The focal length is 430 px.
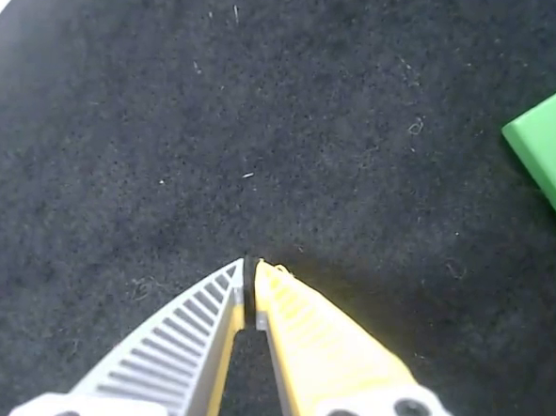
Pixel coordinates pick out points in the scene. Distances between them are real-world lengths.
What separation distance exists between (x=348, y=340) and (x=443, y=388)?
0.059 metres

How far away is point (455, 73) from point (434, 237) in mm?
51

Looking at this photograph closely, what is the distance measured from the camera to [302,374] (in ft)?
0.279

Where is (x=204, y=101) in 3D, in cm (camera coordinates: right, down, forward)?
(-2.3, -3.3, 13.4)

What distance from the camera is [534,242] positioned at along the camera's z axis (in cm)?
13.2

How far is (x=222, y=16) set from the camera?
0.134 m

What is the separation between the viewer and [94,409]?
70 mm

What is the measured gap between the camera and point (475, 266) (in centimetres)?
13.3

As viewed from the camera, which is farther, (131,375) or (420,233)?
(420,233)

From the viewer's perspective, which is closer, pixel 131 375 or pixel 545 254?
pixel 131 375

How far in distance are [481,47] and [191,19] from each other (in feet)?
0.295

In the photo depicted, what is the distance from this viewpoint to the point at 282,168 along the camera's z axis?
134mm

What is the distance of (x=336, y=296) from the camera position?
13.3 cm

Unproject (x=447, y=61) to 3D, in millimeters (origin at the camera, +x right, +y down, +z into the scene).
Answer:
(52, -45, 133)

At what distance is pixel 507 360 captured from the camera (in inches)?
5.22

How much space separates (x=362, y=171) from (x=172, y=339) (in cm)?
7.5

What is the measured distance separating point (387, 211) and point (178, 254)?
2.62 inches

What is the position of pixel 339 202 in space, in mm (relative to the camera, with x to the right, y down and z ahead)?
(19, -2, 133)

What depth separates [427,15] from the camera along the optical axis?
0.133m

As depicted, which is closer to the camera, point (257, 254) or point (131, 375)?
point (131, 375)

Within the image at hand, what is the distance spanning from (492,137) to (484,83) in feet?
0.055
